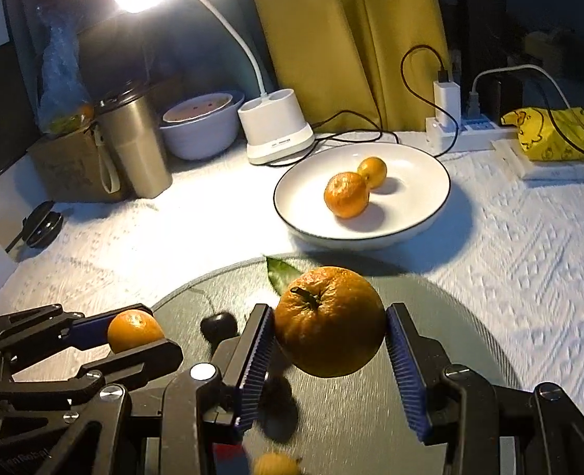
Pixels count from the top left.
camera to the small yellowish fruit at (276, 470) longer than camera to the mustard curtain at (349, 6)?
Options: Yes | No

No

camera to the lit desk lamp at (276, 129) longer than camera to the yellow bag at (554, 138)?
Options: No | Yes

Yes

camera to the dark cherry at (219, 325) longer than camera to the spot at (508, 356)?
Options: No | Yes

Yes

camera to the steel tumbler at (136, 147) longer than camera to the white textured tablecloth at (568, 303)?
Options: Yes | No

Yes

